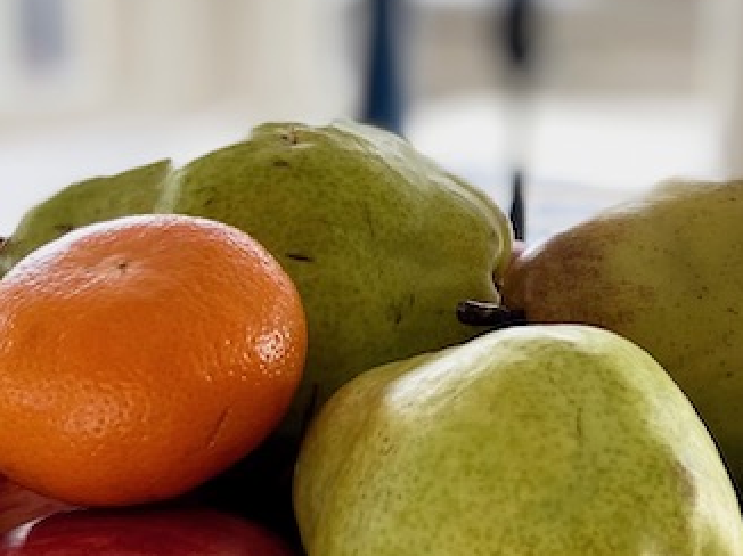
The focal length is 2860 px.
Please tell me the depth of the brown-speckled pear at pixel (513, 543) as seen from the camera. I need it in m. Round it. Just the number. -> 0.50
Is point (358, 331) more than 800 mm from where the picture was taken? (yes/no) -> no
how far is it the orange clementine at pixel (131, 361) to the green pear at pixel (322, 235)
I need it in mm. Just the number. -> 63
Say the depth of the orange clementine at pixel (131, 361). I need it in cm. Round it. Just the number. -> 52
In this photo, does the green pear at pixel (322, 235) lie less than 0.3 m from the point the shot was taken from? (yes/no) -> no
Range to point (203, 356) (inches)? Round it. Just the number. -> 20
